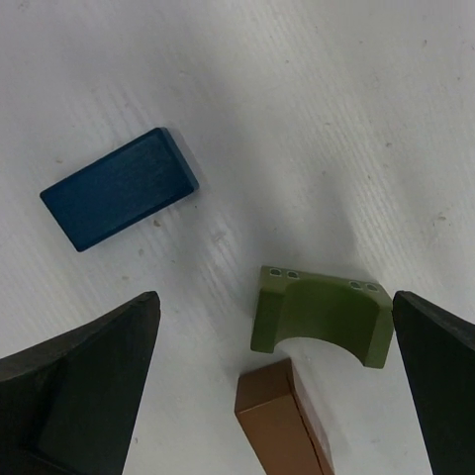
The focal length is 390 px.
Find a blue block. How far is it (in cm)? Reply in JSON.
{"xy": [119, 188], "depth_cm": 16.0}
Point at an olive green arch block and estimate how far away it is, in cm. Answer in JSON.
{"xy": [324, 319], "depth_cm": 17.9}
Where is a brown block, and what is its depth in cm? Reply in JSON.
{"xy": [284, 421], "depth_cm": 17.5}
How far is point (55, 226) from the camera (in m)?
0.177
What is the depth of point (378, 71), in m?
0.163
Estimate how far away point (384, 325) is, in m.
0.164
